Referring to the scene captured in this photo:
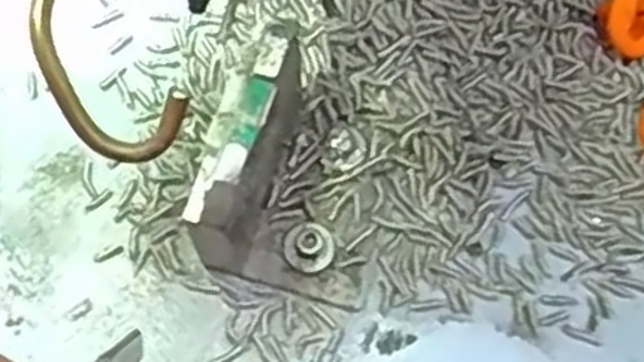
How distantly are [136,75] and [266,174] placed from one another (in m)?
0.046

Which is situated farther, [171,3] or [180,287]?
[171,3]

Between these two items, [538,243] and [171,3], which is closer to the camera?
[538,243]

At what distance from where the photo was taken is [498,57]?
0.838 feet

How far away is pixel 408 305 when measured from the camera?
235mm

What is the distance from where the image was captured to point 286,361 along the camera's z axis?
0.230 metres

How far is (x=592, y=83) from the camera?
0.254m

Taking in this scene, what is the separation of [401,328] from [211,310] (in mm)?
46

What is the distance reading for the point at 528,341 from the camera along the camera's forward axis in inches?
9.14

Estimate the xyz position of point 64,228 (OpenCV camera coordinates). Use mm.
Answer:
(-65, 12, 242)

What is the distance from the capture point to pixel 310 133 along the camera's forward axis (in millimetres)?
246

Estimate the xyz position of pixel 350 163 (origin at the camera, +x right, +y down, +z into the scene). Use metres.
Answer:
(0.007, -0.004, 0.244)

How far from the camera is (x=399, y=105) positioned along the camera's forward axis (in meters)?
0.250

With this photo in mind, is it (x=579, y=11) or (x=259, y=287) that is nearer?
(x=259, y=287)

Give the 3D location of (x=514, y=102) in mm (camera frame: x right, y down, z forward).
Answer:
(50, -20, 252)

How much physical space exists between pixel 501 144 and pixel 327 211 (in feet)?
0.156

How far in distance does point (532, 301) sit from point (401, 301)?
32 mm

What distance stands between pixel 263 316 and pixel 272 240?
0.019 m

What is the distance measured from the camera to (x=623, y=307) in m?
0.235

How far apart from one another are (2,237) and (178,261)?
0.046 metres

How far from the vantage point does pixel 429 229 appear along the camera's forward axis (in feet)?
0.790
